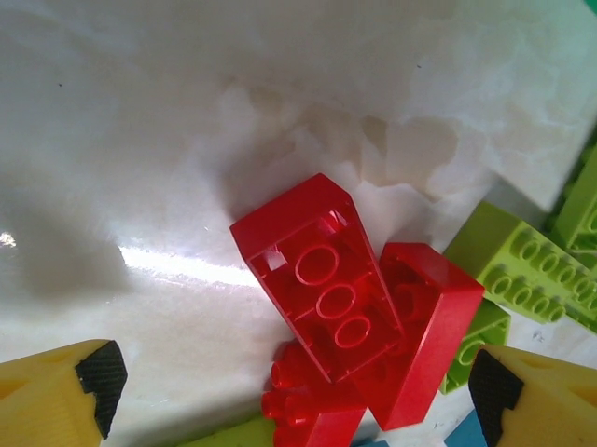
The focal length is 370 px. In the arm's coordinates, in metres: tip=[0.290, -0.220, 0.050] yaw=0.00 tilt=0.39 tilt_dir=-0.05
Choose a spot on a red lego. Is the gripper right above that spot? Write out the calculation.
Red lego: pixel (315, 412)
Going straight down, the gripper lands at: (253, 282)
Offset right in the image ≈ 0.010 m
Offset up in the image ≈ -0.035 m
Image right, in the arm's axes = (cos(yaw), sin(yaw)) = (cos(0.00), sin(0.00)) = (1.000, 0.000)
Image up, in the arm's axes = (-sin(yaw), cos(yaw)) = (0.000, 1.000)
Move = offset right · image right + offset up · image up = 0.010 · (1.000, 0.000) + (-0.035) · (0.000, 1.000) = (0.010, -0.035) m
Goal = tip + move = (0.290, -0.220) + (0.010, -0.035) = (0.300, -0.255) m
Length of the move = √(0.010² + (-0.035)²) = 0.036 m
Lined up (within 0.02 m)? 0.036 ≥ 0.02, so no
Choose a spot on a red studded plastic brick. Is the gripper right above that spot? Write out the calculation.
Red studded plastic brick: pixel (305, 247)
Going straight down, the gripper lands at: (253, 282)
Offset right in the image ≈ 0.009 m
Offset up in the image ≈ 0.023 m
Image right, in the arm's axes = (cos(yaw), sin(yaw)) = (cos(0.00), sin(0.00)) = (1.000, 0.000)
Image up, in the arm's axes = (-sin(yaw), cos(yaw)) = (0.000, 1.000)
Move = offset right · image right + offset up · image up = 0.009 · (1.000, 0.000) + 0.023 · (0.000, 1.000) = (0.009, 0.023) m
Goal = tip + move = (0.290, -0.220) + (0.009, 0.023) = (0.299, -0.197) m
Length of the move = √(0.009² + 0.023²) = 0.025 m
Lined up (within 0.02 m)? 0.025 ≥ 0.02, so no
